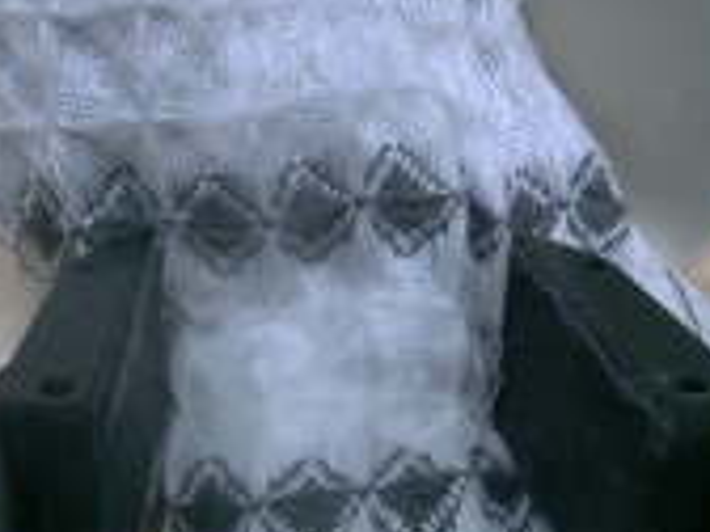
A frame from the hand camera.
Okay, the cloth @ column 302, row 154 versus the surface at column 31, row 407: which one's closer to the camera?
surface at column 31, row 407

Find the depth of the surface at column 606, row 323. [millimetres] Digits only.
80

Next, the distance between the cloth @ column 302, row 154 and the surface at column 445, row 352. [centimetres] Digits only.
2.3

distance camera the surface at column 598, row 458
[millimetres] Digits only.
78

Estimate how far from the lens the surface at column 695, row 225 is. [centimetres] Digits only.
10.5

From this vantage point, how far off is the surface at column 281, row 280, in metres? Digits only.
0.088

